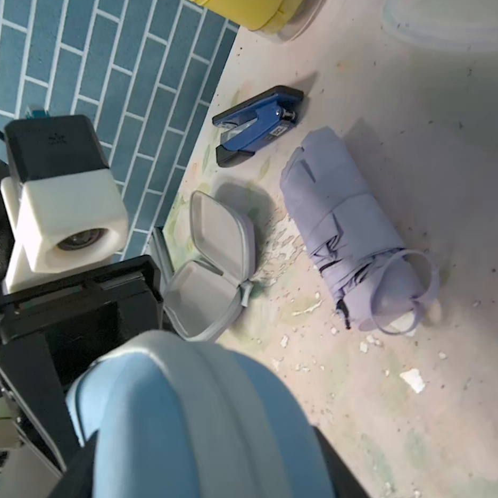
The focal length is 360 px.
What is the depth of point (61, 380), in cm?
16.6
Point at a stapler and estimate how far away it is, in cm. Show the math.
Location: (262, 118)
Edge pixels: (246, 100), (267, 142)
Apparent size = √((267 - 246)² + (142 - 100)²) = 47 px
Physical size ≈ 5.2 cm
Depth = focal length × physical size / apparent size = 360 × 5.2 / 47 = 39.8 cm
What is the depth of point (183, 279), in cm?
56.4
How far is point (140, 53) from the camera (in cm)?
61.3
